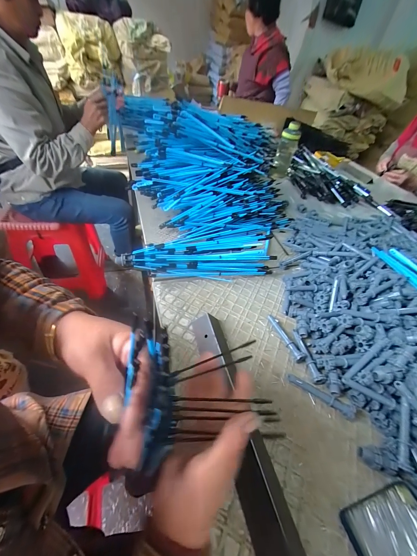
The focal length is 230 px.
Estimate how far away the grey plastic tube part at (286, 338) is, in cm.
40.2
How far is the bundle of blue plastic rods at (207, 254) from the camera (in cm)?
48.0
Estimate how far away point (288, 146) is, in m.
0.898
